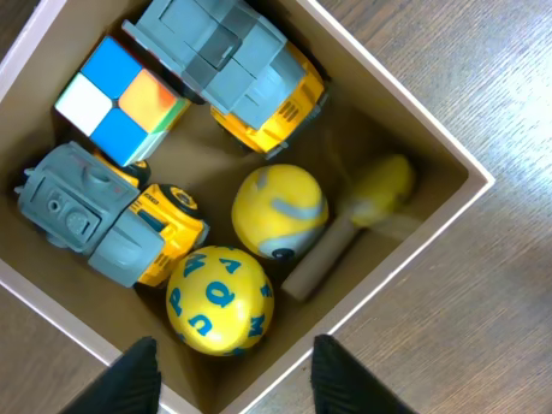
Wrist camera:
1. If the items were numbered upward starting from the bottom of the picture, which of the yellow ball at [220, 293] or the cube at [119, 104] gets the larger number?
(A) the cube (B) the yellow ball
A
2. In a horizontally flipped, selfie-style version of this photo, is the box at [362, 134] on the left or right?
(A) right (B) left
B
3. Which edge of the image, left or right, should be trimmed inward to remove the cube at [119, 104] while keeping the yellow ball?
(A) right (B) left
B
4. Starting at the yellow ball in the picture, which direction, right or left, leads horizontally to the cube at [119, 104]?
(A) left (B) right
A
